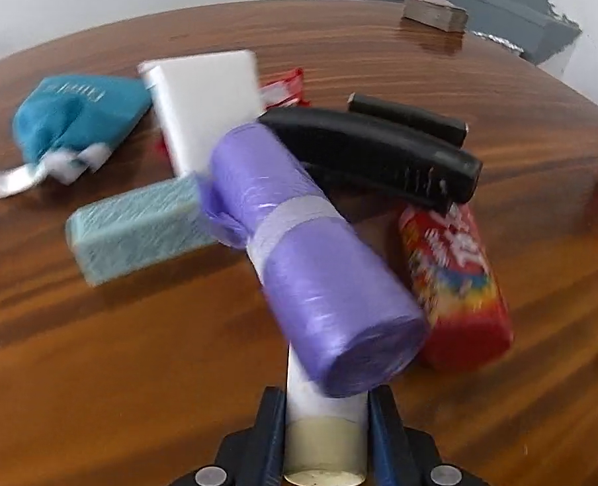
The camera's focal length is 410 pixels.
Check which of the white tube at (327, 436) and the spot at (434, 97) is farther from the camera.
That would be the spot at (434, 97).
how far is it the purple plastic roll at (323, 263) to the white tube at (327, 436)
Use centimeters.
Looks like 4.3 centimeters.
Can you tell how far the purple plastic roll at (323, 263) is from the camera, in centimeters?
Depth: 10.1 centimeters.
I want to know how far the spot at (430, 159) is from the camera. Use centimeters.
I'd say 15.2 centimeters.
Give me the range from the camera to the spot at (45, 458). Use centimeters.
Roughly 10.7 centimeters.
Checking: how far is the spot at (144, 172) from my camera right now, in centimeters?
22.8 centimeters or so.
